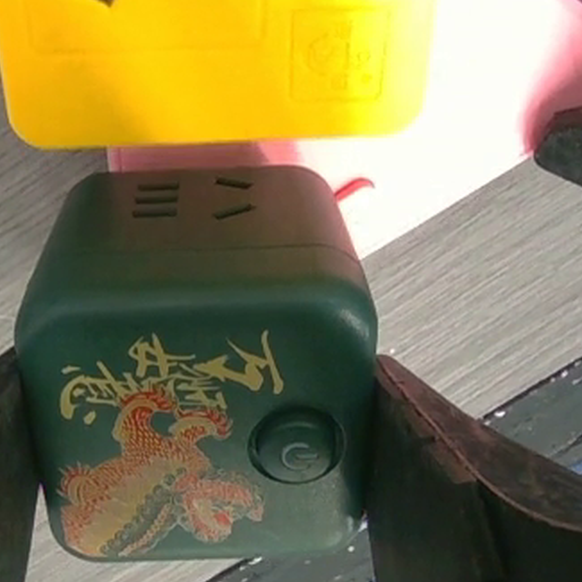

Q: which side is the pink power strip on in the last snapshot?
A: right
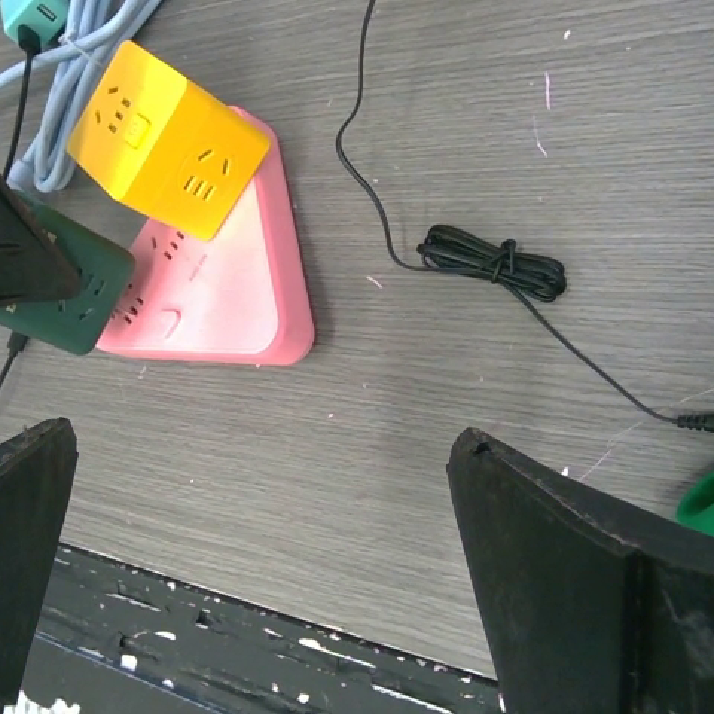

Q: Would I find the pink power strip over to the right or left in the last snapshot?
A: left
